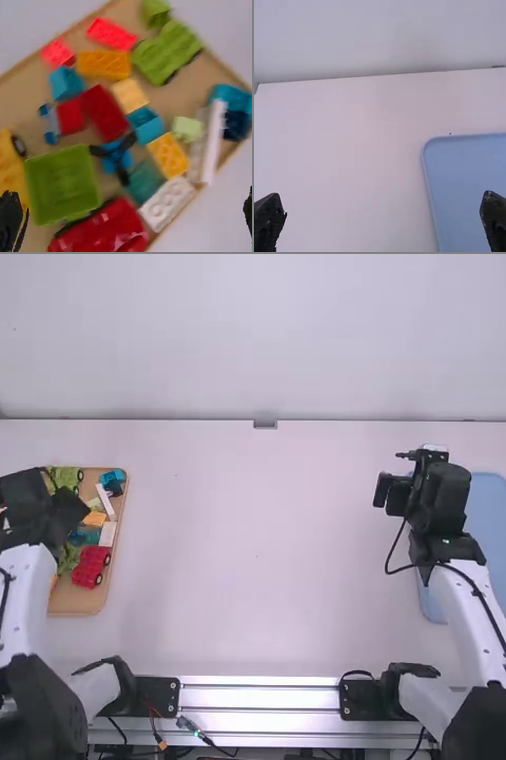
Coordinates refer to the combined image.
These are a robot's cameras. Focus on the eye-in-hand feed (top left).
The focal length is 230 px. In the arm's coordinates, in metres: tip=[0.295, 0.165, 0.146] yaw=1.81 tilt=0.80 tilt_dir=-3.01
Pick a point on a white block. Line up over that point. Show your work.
White block: pixel (167, 202)
Going straight down, the gripper lands at: (115, 203)
Offset right in the image ≈ 0.060 m
Offset up in the image ≈ 0.000 m
Image right, in the arm's axes = (cos(yaw), sin(yaw)) = (cos(1.81), sin(1.81)) = (-0.237, 0.972)
Image up, in the arm's axes = (-sin(yaw), cos(yaw)) = (-0.972, -0.237)
Move = offset right × image right + offset up × image up = 0.060 × (-0.237, 0.972) + 0.000 × (-0.972, -0.237) = (-0.014, 0.058) m
Goal = tip + move = (0.295, 0.165) + (-0.014, 0.058) = (0.281, 0.223) m
Length of the move = √((-0.014)² + 0.058²) = 0.060 m
Lined up before the move (within 0.02 m)? 0.060 ≥ 0.02, so no
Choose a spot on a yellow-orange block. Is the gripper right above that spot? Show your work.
Yellow-orange block: pixel (168, 154)
Going straight down, the gripper lands at: (115, 203)
Offset right in the image ≈ 0.061 m
Offset up in the image ≈ 0.052 m
Image right, in the arm's axes = (cos(yaw), sin(yaw)) = (cos(1.81), sin(1.81)) = (-0.237, 0.972)
Image up, in the arm's axes = (-sin(yaw), cos(yaw)) = (-0.972, -0.237)
Move = offset right × image right + offset up × image up = 0.061 × (-0.237, 0.972) + 0.052 × (-0.972, -0.237) = (-0.065, 0.047) m
Goal = tip + move = (0.295, 0.165) + (-0.065, 0.047) = (0.230, 0.212) m
Length of the move = √((-0.065)² + 0.047²) = 0.080 m
Lined up (within 0.02 m)? 0.080 ≥ 0.02, so no
